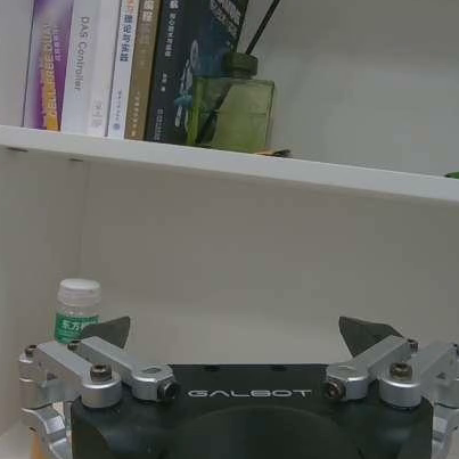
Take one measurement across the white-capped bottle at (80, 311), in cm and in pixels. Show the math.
Real size ≈ 4.1 cm
Opposite edges: (55, 309), (98, 313)
Apparent size = √((98 − 55)² + (313 − 309)²) = 43 px
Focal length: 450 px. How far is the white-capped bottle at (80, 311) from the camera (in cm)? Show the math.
Depth = focal length × real size ÷ apparent size = 450 × 4.1 ÷ 43 = 42.9 cm
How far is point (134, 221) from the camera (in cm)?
64.1
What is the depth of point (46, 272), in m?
0.564
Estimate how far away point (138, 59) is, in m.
0.441
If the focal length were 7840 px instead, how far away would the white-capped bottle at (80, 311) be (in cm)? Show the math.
Depth = focal length × real size ÷ apparent size = 7840 × 4.1 ÷ 43 = 747.5 cm
